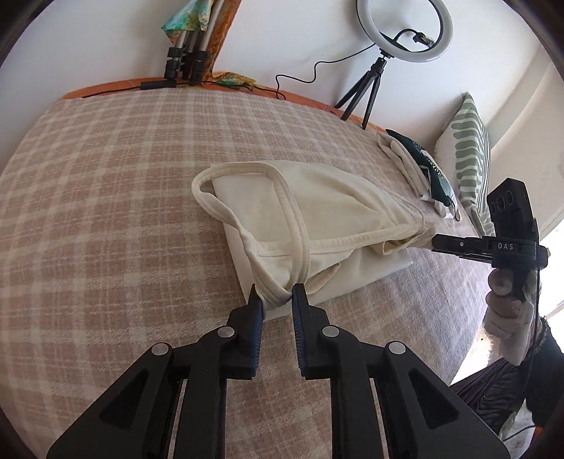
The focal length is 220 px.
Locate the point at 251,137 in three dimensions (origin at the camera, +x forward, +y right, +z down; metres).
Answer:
(0.268, -0.035, -0.129)

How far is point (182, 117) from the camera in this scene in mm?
244

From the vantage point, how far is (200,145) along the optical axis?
22.4 cm

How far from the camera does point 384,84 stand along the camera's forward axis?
0.481 metres

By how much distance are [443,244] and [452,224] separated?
1.164 feet

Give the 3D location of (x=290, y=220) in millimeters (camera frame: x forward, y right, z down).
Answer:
(137, 8, -9)

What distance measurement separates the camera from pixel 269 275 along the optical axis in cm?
11.2

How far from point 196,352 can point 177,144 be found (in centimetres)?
22.3

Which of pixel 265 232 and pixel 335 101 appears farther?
pixel 335 101

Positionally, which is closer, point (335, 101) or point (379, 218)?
point (379, 218)

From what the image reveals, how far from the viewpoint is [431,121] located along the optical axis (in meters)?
0.653

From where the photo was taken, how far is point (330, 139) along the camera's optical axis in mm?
356

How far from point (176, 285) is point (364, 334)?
6.29 inches

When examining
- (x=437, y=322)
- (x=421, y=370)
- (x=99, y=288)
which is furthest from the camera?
(x=437, y=322)

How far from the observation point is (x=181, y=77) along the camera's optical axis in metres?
0.329

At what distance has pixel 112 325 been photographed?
10.3 centimetres

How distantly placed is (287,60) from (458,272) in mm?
578
